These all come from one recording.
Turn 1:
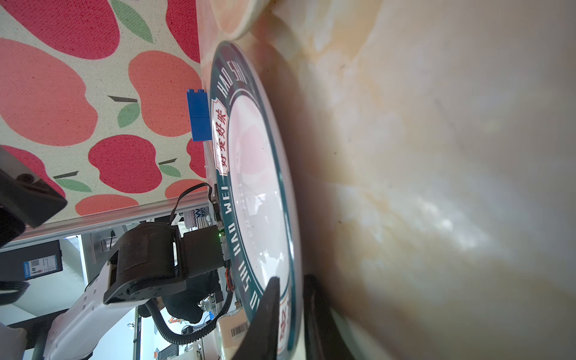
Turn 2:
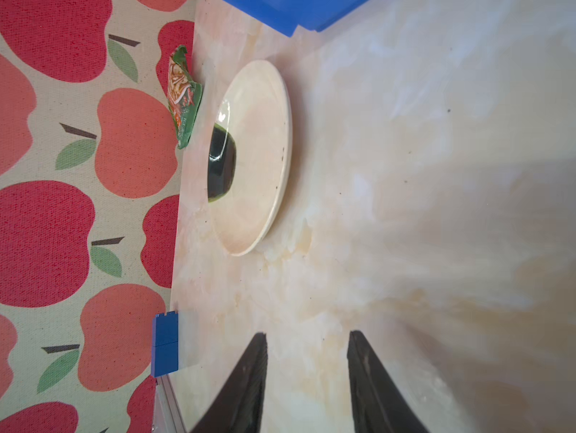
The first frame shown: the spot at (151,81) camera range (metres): 0.41
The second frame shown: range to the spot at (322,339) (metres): 0.14
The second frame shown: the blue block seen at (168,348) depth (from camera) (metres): 0.39
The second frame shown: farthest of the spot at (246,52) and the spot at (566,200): spot at (246,52)
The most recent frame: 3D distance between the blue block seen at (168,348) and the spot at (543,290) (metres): 0.45
